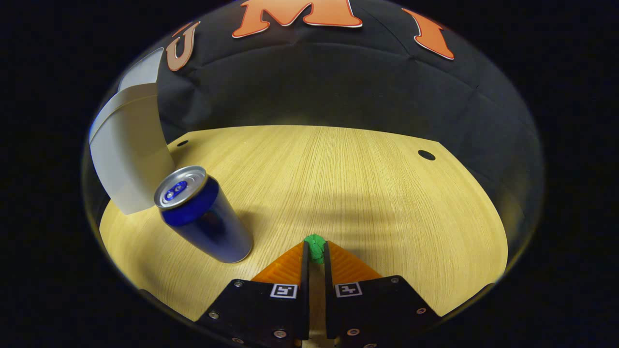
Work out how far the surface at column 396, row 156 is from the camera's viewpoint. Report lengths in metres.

0.326m

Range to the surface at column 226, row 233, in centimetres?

11.6cm

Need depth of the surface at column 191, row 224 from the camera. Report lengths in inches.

3.3in

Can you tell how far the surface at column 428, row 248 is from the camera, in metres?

0.142m

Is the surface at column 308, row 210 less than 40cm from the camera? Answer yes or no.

yes

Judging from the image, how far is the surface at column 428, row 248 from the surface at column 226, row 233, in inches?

9.6in

